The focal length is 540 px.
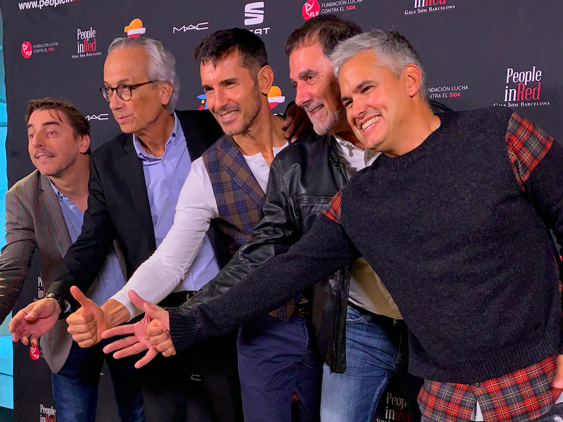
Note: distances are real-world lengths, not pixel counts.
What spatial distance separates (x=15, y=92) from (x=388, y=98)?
2676 millimetres

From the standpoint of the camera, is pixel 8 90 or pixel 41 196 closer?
pixel 41 196

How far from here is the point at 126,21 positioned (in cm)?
289

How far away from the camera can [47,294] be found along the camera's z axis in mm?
2187

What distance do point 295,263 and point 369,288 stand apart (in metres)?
0.33

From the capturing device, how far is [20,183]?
2656 millimetres

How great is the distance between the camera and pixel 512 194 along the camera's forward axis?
1.22 m

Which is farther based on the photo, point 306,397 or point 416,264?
point 306,397

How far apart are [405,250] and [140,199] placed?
1350 mm

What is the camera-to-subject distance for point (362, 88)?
1.39 m

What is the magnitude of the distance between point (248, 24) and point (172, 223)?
39.7 inches

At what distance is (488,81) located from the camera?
2101 mm

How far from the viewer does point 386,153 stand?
1406 mm

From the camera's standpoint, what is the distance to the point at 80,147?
2654 millimetres

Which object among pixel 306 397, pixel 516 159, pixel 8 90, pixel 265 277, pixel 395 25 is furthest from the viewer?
pixel 8 90

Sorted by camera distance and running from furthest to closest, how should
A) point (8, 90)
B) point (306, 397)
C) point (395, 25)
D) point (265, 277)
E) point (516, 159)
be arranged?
point (8, 90) → point (395, 25) → point (306, 397) → point (265, 277) → point (516, 159)

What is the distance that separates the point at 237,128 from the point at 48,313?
104 centimetres

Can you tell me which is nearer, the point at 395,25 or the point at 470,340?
the point at 470,340

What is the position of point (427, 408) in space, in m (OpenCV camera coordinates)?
(0.37, 0.50, 1.37)

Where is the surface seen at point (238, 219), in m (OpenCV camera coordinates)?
(-0.16, 0.03, 1.97)

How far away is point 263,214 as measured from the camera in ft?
5.99

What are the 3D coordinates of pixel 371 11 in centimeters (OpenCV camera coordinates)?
(38, -85, 229)

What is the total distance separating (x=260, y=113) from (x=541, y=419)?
1297 mm
